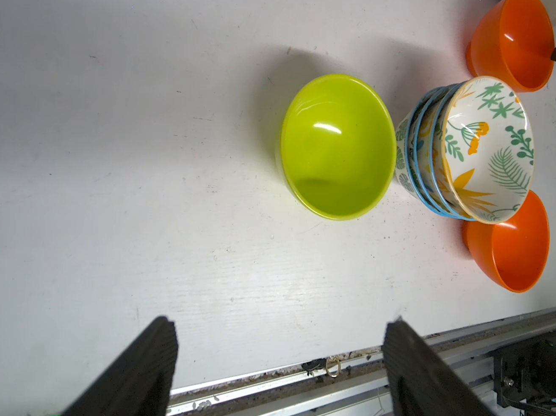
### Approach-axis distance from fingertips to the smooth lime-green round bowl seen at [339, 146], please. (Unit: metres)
Around 0.193 m.

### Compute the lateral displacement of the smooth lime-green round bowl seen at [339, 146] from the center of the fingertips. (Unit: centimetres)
5.3 cm to the right.

